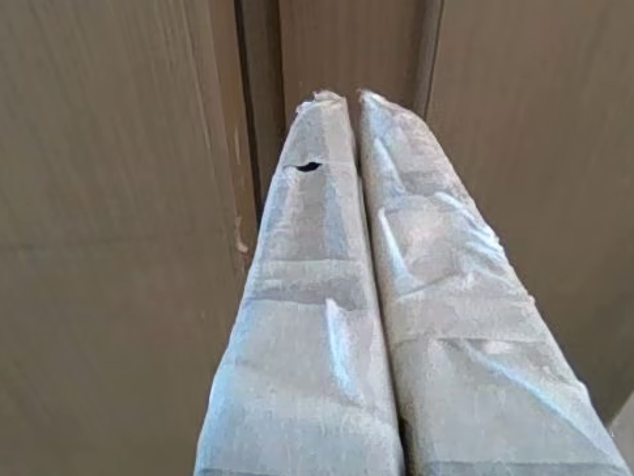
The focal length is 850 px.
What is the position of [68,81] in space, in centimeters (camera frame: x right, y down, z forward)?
(-7.8, -4.9, 26.2)

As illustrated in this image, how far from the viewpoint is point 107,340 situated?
413 mm

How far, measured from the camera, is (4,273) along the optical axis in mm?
359

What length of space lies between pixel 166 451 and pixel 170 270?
0.228 meters

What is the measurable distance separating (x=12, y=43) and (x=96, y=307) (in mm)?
163

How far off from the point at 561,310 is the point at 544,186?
134 millimetres

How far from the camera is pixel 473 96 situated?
13.94 inches

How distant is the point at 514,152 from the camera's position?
0.387m

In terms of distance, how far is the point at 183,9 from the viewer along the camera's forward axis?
0.237 metres

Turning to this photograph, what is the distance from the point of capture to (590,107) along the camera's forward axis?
363 millimetres

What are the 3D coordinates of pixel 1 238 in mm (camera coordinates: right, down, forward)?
(-125, 0, 336)

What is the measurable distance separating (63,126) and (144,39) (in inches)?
2.04

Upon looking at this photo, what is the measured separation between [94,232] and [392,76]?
13.7cm

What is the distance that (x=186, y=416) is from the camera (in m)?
0.498

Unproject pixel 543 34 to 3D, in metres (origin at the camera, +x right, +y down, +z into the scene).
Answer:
(0.086, -0.078, 0.325)

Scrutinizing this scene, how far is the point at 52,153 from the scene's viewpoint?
29.3 cm

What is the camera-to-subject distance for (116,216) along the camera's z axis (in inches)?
12.76
